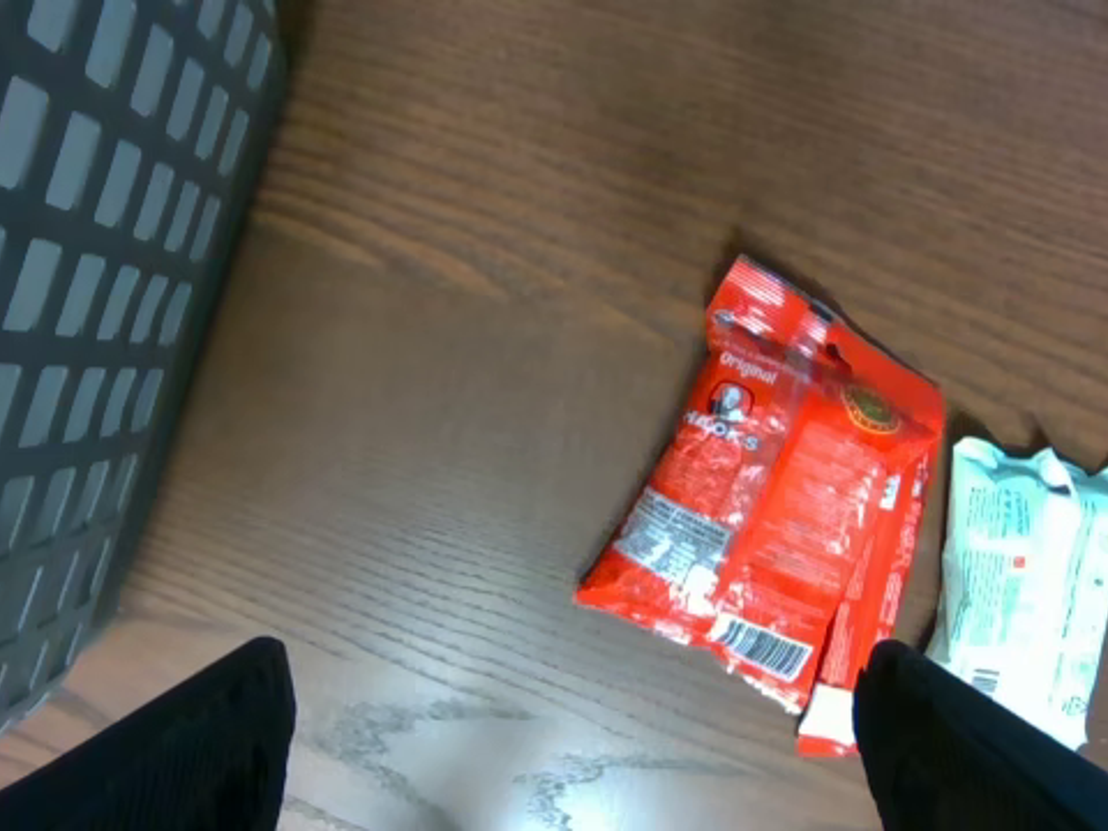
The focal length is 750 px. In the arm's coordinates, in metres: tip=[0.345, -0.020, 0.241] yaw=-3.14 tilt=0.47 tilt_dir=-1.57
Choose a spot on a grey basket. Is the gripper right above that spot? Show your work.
Grey basket: at (47, 125)
Spot straight below the gripper: (566, 500)
Offset right in the picture ≈ -0.133 m
Offset up in the picture ≈ 0.108 m
Picture right, in the arm's axes = (cos(yaw), sin(yaw)) = (cos(-3.14), sin(-3.14)) = (-1.000, -0.002)
Picture up, in the arm's axes = (-sin(yaw), cos(yaw)) = (0.002, -1.000)
Move = offset right * picture right + offset up * picture up = -0.133 * (-1.000, -0.002) + 0.108 * (0.002, -1.000) = (0.133, -0.108) m
Goal = tip + move = (0.345, -0.020) + (0.133, -0.108) = (0.478, -0.128) m
Length of the move = sqrt(0.133^2 + (-0.108)^2) = 0.171 m
Lined up (within 0.02 m)? 0.171 >= 0.02, so no
